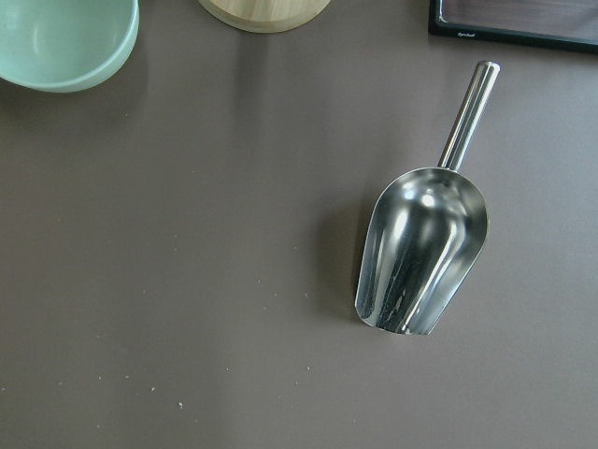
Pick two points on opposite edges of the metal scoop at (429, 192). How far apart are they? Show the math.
Actual span ≈ 8.0 cm
Opposite edges: (391, 182), (486, 209)
Apparent span = √((486 - 391)² + (209 - 182)²) = 99 px
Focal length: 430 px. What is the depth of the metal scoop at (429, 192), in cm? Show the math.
Depth = focal length × actual span / apparent span = 430 × 8.0 / 99 = 34.7 cm
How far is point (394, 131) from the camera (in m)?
0.40
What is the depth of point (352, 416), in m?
0.38
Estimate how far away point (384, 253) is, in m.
0.37
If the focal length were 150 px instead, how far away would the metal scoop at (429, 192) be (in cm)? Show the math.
Depth = focal length × actual span / apparent span = 150 × 8.0 / 99 = 12.1 cm
